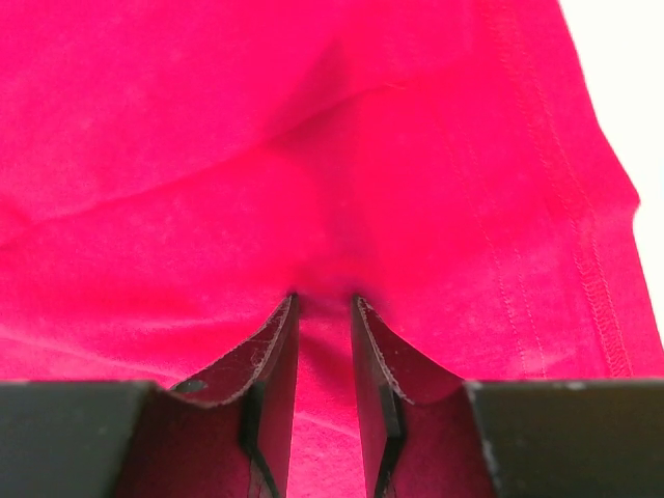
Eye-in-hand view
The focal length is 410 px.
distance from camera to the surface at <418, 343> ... 15.2 centimetres
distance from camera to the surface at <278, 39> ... 12.3 centimetres
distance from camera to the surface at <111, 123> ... 13.3 centimetres
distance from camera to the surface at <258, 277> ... 14.5 centimetres
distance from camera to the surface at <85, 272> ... 14.8 centimetres
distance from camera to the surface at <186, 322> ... 15.1 centimetres
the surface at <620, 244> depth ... 14.1 centimetres
